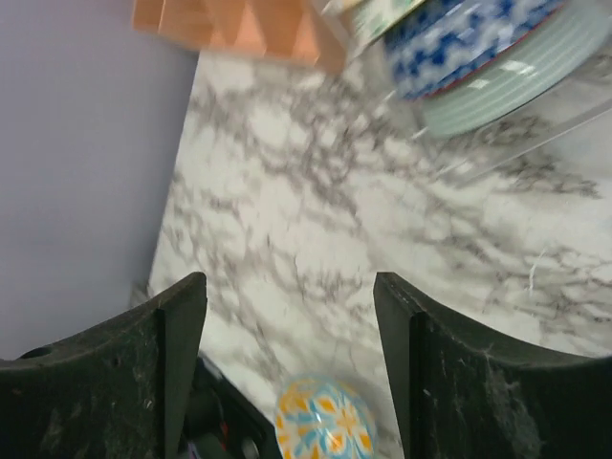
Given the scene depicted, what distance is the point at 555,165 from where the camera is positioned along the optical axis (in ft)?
0.944

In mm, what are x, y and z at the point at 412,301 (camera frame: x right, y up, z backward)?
(30, -20, -107)

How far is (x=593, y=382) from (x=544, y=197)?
29.6 cm

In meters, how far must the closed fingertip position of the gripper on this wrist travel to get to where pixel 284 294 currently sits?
0.322

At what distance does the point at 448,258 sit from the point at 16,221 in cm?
56.5

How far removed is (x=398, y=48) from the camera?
0.688ft

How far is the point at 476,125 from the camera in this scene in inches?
8.32

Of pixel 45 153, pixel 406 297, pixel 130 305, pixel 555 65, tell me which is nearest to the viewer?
pixel 406 297

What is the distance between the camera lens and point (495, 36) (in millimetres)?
178

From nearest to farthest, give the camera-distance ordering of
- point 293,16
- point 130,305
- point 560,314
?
1. point 560,314
2. point 293,16
3. point 130,305

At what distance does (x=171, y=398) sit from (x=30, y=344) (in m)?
0.649

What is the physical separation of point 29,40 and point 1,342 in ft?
1.420

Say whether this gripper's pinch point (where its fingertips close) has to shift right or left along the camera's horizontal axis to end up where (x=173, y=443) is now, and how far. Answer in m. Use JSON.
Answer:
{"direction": "left", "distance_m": 0.032}

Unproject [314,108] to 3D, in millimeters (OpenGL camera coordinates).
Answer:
(7, 143, -438)

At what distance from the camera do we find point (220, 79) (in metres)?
0.547

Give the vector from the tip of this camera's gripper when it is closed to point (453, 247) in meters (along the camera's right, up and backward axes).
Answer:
(0.137, 0.004, -0.187)

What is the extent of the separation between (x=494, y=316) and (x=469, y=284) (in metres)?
0.032

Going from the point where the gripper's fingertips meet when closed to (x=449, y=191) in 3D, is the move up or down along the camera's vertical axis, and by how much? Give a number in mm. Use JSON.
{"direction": "up", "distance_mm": 54}

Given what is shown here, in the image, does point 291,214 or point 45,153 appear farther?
point 45,153

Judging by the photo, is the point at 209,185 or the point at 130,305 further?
the point at 130,305

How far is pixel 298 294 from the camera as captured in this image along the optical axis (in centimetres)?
45.1

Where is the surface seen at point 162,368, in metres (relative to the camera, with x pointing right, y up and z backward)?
(-0.039, -0.037, -0.100)

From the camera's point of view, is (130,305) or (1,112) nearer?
(1,112)

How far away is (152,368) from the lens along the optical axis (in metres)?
0.094

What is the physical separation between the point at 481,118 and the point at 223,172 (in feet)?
1.317

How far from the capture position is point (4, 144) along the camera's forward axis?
47.9 centimetres

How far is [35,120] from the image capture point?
0.494m
